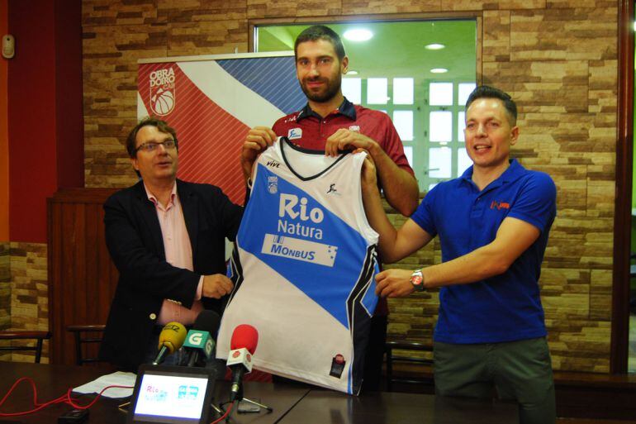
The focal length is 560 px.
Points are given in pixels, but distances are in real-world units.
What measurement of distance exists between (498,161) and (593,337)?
2.38 meters

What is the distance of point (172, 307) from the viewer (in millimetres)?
2316

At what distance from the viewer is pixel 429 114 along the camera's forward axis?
4008mm

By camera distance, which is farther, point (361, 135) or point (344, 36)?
point (344, 36)

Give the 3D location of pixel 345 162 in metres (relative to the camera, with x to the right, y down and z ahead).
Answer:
(0.10, -0.18, 2.06)

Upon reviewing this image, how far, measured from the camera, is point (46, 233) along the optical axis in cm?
404

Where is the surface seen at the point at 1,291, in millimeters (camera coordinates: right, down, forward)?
(-2329, 583, 4145)

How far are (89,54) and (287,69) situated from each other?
193cm

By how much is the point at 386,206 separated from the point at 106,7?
263 cm

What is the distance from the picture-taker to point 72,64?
4270 millimetres

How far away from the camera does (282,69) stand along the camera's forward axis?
3.34 m

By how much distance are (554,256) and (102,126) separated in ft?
11.3

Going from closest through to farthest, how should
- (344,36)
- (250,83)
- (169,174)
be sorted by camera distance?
1. (169,174)
2. (250,83)
3. (344,36)

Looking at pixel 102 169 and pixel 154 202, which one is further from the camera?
pixel 102 169

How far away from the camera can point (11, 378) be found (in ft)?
6.59

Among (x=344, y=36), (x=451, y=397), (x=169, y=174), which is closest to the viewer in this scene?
(x=451, y=397)

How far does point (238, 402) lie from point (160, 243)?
943mm

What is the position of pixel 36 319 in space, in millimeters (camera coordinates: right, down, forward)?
(-2072, 791, 4152)

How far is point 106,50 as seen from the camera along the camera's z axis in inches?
171

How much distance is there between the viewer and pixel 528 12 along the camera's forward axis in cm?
378

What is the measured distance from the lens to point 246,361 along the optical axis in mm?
1460

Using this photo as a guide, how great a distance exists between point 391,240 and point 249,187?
0.59 meters
